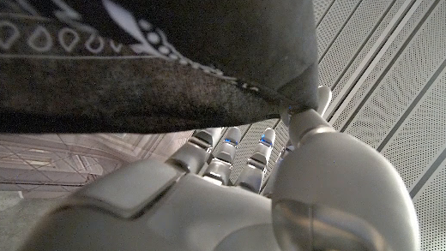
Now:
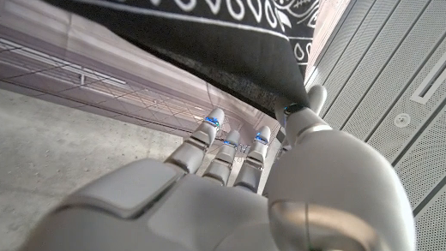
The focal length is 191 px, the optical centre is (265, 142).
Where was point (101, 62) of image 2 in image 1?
out of view
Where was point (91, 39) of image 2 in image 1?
out of view
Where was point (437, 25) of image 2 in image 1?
[338, 63]
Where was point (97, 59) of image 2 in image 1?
out of view
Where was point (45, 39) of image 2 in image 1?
out of view
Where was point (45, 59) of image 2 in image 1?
out of view
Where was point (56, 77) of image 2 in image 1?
out of view
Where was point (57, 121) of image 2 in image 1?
out of view
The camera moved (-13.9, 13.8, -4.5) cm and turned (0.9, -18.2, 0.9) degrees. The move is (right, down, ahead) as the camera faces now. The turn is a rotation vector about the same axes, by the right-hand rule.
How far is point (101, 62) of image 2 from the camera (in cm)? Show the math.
Same point in image 1: out of view, so can't triangulate
Depth by eye ≈ 47.0 cm
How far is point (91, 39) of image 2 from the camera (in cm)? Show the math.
Same point in image 1: out of view, so can't triangulate
Depth by eye ≈ 44.6 cm
